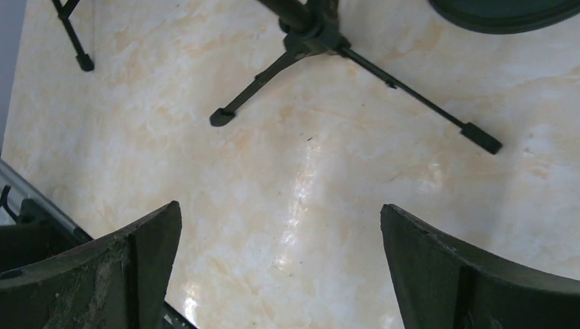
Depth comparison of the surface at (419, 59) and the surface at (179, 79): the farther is the surface at (179, 79).
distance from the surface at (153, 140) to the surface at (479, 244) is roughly 309 millimetres
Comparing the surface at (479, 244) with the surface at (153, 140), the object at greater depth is the surface at (153, 140).
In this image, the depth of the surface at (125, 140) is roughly 381 millimetres.
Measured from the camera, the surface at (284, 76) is 264 millimetres away.
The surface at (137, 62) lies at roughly 375 millimetres from the camera.
